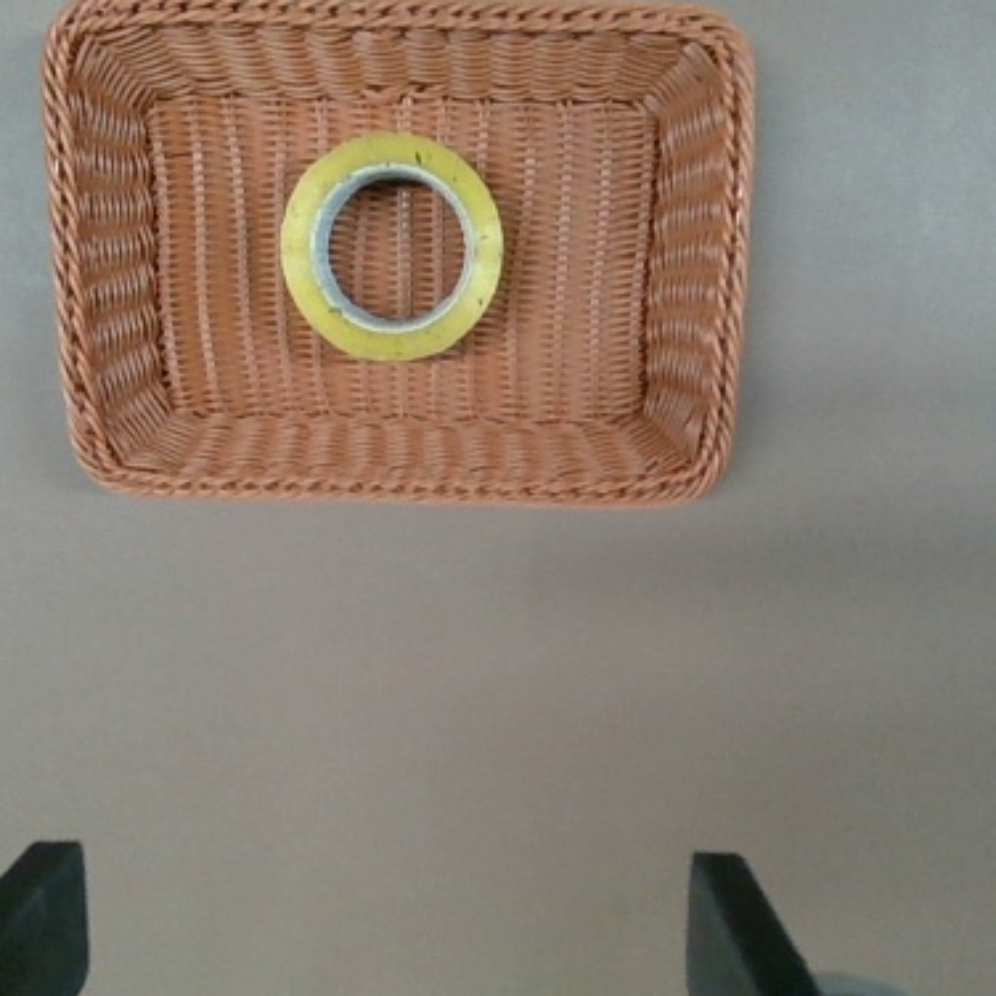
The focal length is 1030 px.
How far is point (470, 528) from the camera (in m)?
0.608
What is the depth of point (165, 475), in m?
0.539
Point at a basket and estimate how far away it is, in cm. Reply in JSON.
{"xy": [711, 245], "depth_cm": 52.4}
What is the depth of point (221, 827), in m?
0.650
